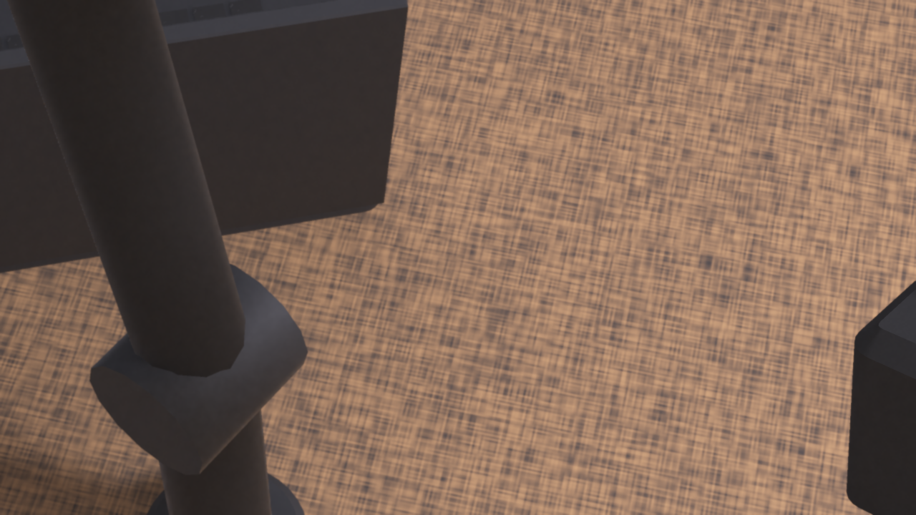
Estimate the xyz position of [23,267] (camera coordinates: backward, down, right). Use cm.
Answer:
(-99.3, 0.5, -20.7)

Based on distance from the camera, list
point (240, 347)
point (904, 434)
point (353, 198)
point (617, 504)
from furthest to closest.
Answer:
point (353, 198)
point (617, 504)
point (240, 347)
point (904, 434)

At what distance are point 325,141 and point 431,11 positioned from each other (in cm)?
18.7

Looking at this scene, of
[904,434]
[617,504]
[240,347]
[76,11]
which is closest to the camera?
[904,434]

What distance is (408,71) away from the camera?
1070 mm

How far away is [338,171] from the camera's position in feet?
3.16

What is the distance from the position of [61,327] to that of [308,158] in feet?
0.48

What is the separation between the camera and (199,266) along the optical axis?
0.70 meters

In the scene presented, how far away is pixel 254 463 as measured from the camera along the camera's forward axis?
2.653ft

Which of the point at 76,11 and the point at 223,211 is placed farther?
the point at 223,211

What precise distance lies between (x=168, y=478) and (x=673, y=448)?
0.26 m

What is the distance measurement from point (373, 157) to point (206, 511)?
209 millimetres

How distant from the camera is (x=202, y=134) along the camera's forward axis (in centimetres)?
89.3

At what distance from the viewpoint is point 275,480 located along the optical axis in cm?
90.3

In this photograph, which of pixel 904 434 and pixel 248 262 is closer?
pixel 904 434

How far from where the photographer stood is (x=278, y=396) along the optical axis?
963 mm

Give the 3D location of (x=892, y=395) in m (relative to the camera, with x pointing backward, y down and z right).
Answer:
(-0.449, 0.030, 0.094)

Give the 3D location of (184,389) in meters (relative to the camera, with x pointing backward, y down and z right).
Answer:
(-0.734, 0.047, -0.096)

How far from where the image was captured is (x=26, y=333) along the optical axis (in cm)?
97.7

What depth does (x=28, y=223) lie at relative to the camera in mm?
945

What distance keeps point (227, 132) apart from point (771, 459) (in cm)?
28.9

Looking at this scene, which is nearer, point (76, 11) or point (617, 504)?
point (76, 11)

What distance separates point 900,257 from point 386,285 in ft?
0.82
